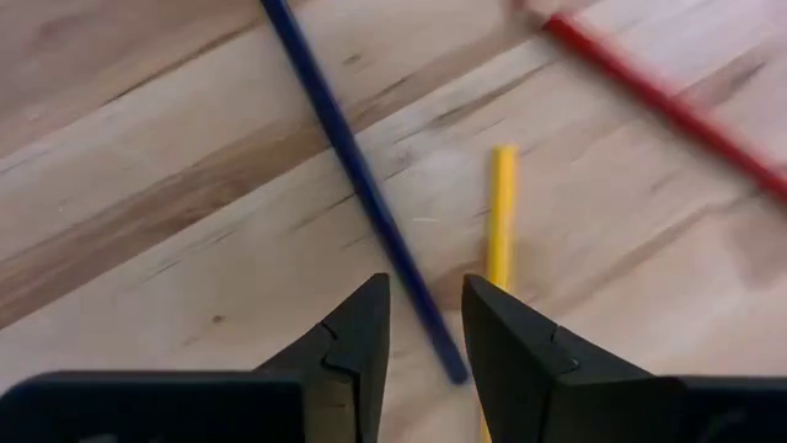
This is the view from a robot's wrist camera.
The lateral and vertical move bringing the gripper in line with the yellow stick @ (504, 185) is 3 cm right and 2 cm up.
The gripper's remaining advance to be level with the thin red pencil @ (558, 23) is 6 cm.
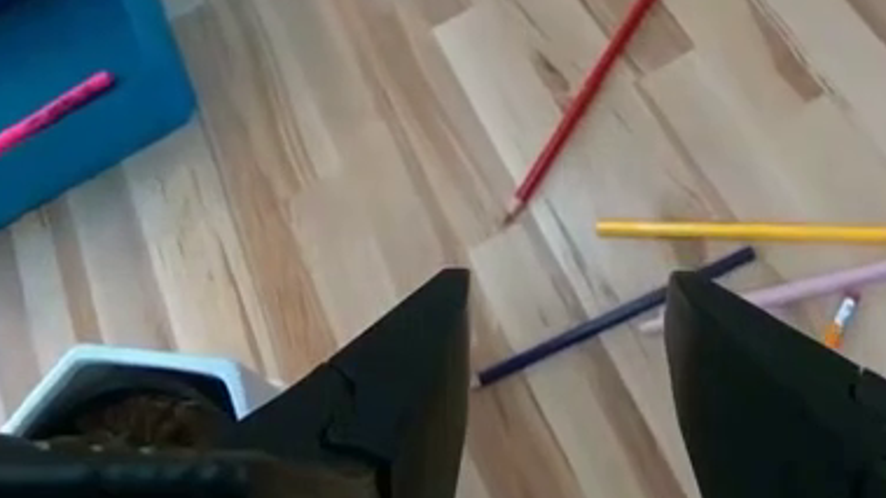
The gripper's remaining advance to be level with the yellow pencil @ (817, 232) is 27 cm.
